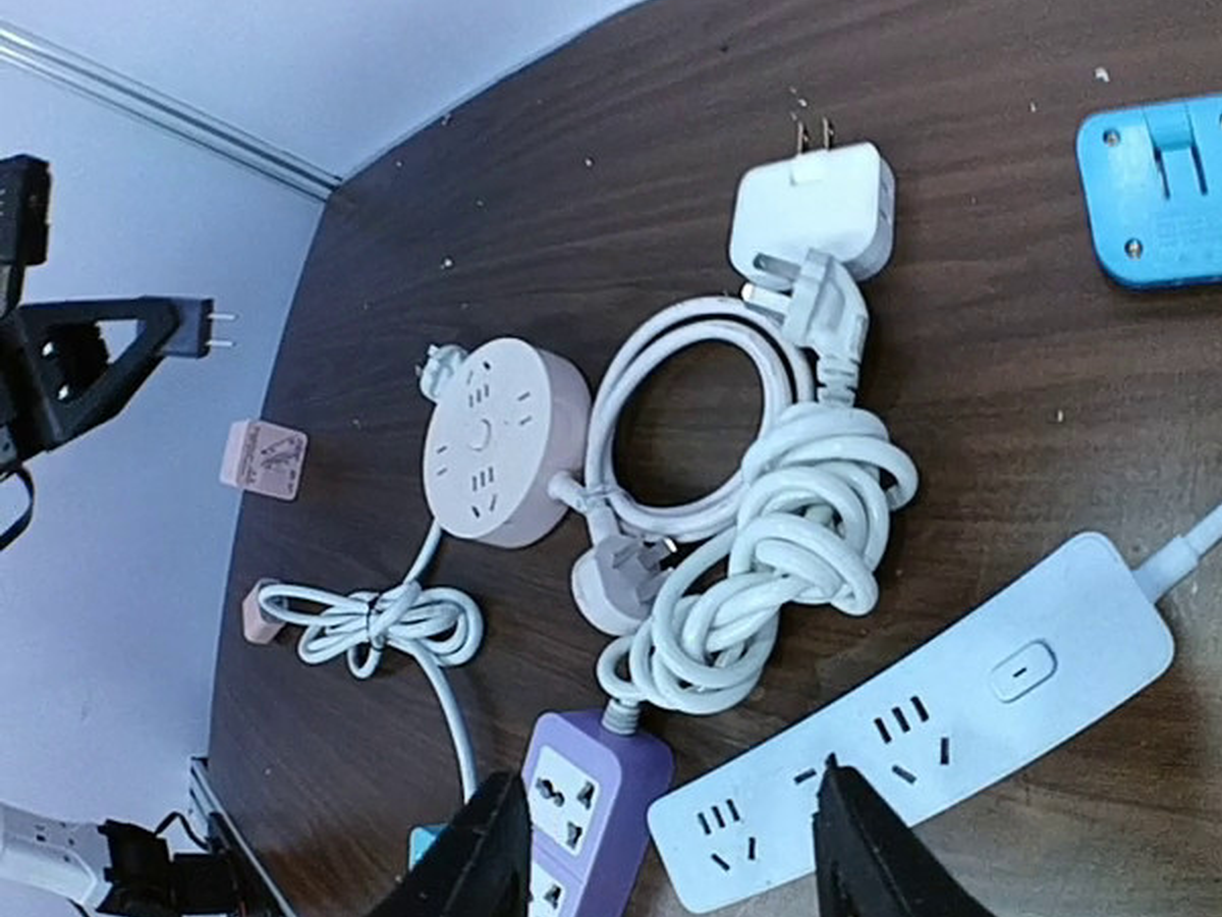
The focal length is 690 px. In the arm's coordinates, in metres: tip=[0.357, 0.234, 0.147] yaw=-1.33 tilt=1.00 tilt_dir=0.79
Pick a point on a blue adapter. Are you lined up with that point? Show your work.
Blue adapter: at (1184, 186)
Spot straight below the gripper: (916, 745)
Gap right in the image ≈ 0.113 m
Gap up in the image ≈ 0.141 m
Image right, in the arm's axes = (cos(yaw), sin(yaw)) = (cos(-1.33), sin(-1.33)) = (0.238, -0.971)
Image up, in the arm's axes = (-sin(yaw), cos(yaw)) = (0.971, 0.238)
Move = gap right × image right + gap up × image up = 0.113 × (0.238, -0.971) + 0.141 × (0.971, 0.238) = (0.164, -0.076) m
Goal = tip + move = (0.357, 0.234) + (0.164, -0.076) = (0.521, 0.158) m
Distance to move = √(0.164² + (-0.076)²) = 0.181 m
Lined up (within 0.02 m)? 0.181 ≥ 0.02, so no
